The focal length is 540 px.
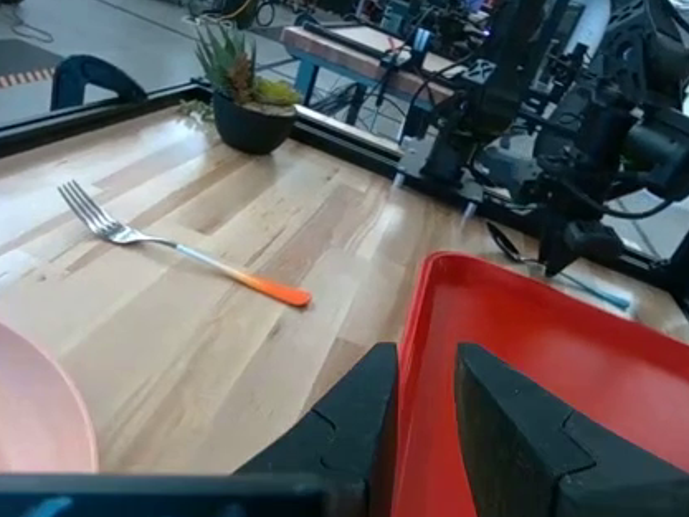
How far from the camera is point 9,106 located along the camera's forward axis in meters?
2.75

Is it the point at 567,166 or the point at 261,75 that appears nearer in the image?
the point at 567,166

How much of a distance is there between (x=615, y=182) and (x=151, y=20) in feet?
15.92

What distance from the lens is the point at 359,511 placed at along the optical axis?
0.153 feet

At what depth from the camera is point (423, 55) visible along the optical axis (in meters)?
1.77

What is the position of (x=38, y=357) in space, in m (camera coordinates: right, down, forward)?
(-0.145, 0.048, 0.263)

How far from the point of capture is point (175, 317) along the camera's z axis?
0.37 meters

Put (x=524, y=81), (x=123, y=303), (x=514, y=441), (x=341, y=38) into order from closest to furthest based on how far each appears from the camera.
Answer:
(x=514, y=441)
(x=123, y=303)
(x=524, y=81)
(x=341, y=38)

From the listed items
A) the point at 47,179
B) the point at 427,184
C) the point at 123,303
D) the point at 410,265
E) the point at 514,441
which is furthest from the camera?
the point at 427,184

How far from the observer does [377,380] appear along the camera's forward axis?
3.31 inches

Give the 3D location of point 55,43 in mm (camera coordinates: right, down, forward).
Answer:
(-1846, -1375, 3590)

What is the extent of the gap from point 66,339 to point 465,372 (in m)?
0.29

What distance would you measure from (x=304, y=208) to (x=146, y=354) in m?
0.28

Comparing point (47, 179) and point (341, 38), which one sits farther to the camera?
point (341, 38)

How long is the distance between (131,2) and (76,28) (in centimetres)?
157.1

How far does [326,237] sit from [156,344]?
0.24 meters

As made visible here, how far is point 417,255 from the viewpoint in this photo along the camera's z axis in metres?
0.57

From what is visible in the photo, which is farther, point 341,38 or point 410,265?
point 341,38

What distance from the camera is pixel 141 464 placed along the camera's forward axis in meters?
0.26

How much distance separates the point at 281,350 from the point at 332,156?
0.45m

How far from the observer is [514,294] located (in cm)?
52.3

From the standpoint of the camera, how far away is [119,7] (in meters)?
4.95

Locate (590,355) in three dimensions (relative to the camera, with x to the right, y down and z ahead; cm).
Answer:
(22.8, 9.0, 47.7)
